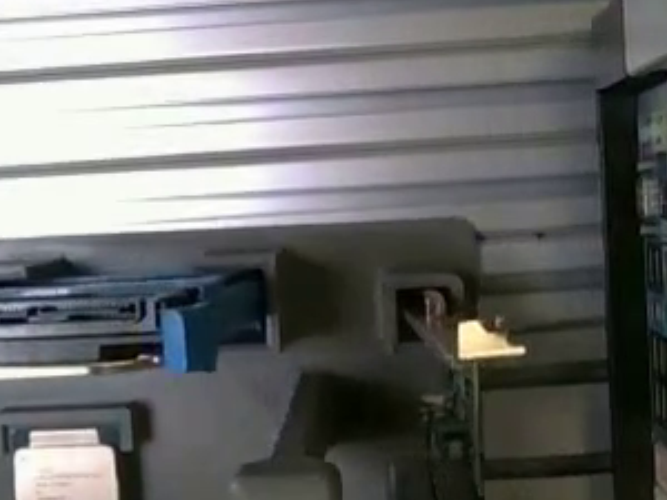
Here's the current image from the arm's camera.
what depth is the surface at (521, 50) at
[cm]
The surface at (521, 50) sits about 35.9 cm away.

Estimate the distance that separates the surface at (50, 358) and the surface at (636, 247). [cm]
About 23.0 cm.

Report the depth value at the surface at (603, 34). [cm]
Roughly 33.1 cm.

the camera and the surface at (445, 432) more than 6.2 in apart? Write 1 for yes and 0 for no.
1

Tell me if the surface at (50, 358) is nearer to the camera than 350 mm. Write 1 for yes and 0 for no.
1

